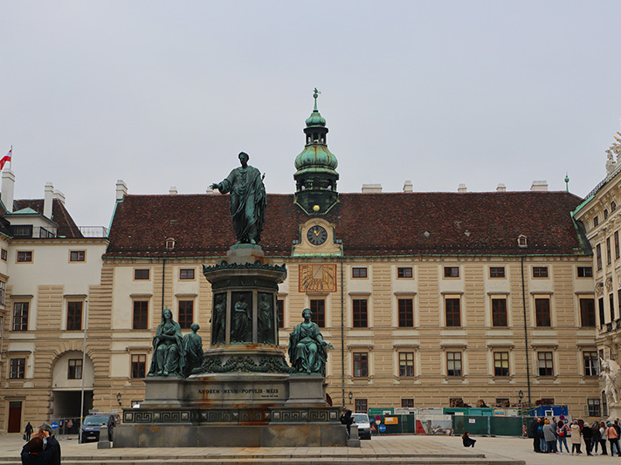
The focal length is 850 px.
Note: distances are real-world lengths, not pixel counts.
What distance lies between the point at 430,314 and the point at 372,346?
4.43 m

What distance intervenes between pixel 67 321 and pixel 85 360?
2.95m

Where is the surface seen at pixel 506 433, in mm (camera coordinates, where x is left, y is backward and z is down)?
(-10319, -44985, 10596)

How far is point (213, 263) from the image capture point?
57.7m

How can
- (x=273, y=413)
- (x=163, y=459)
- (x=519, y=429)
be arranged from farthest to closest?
(x=519, y=429) > (x=273, y=413) > (x=163, y=459)

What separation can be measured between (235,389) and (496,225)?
41.3 m

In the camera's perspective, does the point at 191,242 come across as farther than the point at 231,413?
Yes

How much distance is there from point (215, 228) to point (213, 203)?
2990mm

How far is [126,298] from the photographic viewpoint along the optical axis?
57.9 metres

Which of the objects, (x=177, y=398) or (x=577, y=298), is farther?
(x=577, y=298)

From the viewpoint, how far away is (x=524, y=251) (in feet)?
190

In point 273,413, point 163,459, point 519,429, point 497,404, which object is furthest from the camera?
point 497,404

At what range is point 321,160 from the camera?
2447 inches

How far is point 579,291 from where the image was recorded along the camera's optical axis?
187 feet

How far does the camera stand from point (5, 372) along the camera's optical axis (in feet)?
187

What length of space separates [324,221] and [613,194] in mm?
18907

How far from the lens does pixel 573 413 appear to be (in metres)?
55.3

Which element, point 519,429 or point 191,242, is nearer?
point 519,429

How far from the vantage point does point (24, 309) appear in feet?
189

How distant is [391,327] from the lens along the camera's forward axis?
57.1 metres

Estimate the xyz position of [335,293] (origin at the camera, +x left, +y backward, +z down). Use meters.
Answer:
(-1.71, -57.49, 4.11)

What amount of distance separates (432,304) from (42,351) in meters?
26.3

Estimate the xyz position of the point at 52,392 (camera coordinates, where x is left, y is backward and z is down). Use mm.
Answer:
(17161, -57040, 10646)
